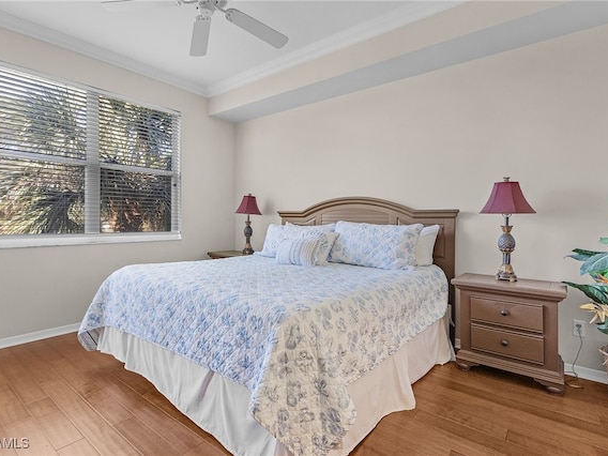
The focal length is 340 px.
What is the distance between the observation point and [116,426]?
68.4 inches

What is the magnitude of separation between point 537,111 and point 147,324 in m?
3.15

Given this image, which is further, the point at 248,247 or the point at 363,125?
the point at 248,247

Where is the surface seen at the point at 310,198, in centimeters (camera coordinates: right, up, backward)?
(8, 34, -391)

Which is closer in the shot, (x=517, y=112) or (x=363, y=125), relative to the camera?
(x=517, y=112)

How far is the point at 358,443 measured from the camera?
1.62 meters

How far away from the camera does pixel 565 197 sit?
2.46m

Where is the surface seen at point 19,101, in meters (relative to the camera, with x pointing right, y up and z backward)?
(-2.47, 1.10, -2.87)

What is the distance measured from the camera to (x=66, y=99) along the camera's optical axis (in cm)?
315

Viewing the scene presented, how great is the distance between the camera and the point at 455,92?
293 centimetres

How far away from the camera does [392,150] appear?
3.28 metres

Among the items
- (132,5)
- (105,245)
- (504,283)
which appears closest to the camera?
(132,5)

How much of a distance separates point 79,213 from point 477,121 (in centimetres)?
378

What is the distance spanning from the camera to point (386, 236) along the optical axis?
9.20 ft

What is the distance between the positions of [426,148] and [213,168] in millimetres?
2692

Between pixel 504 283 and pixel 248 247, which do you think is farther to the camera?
pixel 248 247

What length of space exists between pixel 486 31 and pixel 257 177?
2894 mm

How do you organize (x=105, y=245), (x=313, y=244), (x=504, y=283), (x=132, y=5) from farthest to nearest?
(x=105, y=245)
(x=313, y=244)
(x=504, y=283)
(x=132, y=5)

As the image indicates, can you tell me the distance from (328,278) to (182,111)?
3.02 metres

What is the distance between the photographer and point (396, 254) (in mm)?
2687

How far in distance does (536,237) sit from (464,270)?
0.58m

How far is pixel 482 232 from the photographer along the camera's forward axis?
110 inches

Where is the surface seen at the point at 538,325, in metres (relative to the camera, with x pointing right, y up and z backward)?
(1.51, -0.63, -2.19)
